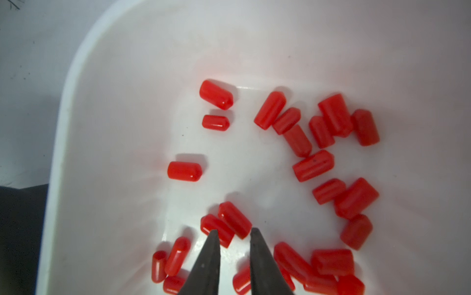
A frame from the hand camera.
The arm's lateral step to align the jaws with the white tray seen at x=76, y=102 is 63 mm to the left.
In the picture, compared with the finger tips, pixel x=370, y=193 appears higher.
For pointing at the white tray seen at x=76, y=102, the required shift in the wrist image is up.
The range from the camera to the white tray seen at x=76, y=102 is 66 mm.
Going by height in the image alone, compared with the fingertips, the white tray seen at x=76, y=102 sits higher.
